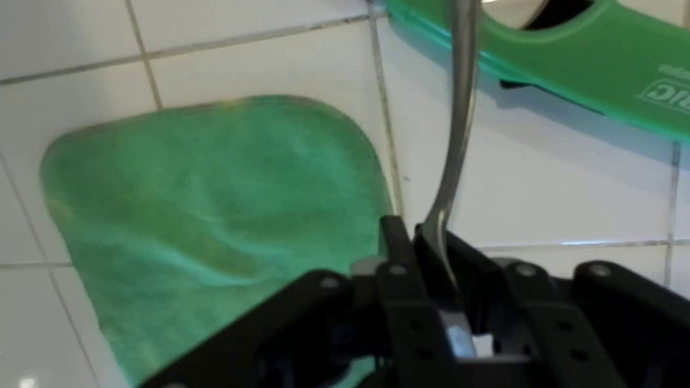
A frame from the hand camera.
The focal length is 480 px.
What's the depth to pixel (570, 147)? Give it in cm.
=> 20.6 centimeters from the camera.
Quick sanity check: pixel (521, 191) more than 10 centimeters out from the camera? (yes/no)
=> Yes.
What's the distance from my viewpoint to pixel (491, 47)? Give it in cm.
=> That's 17.7 centimeters.
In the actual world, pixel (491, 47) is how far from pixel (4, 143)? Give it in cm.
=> approx 26.3 centimeters
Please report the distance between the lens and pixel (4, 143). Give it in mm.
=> Somewhere near 268 millimeters.
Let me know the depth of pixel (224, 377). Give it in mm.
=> Maybe 88 millimeters.
